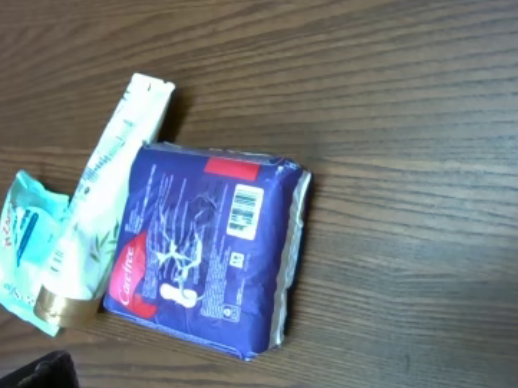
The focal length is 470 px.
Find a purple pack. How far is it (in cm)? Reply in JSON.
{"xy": [213, 216], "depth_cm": 29.8}
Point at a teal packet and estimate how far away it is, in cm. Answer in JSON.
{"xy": [35, 209], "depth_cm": 40.1}
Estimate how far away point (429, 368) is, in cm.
30.2
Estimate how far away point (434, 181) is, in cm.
30.8
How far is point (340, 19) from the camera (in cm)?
33.8
